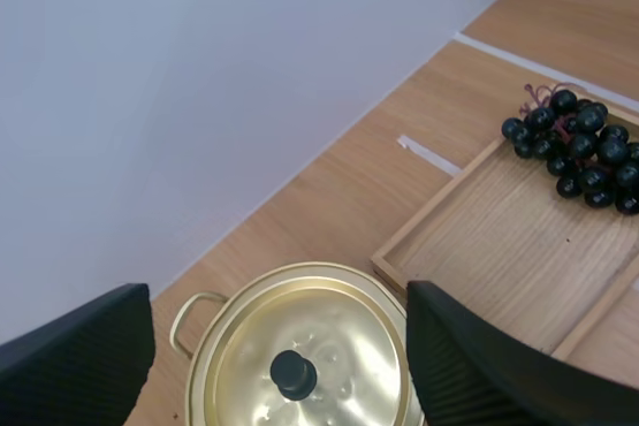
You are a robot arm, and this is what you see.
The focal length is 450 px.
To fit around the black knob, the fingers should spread 0.032 meters.
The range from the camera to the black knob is 0.279 meters.
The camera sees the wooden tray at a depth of 0.368 meters.
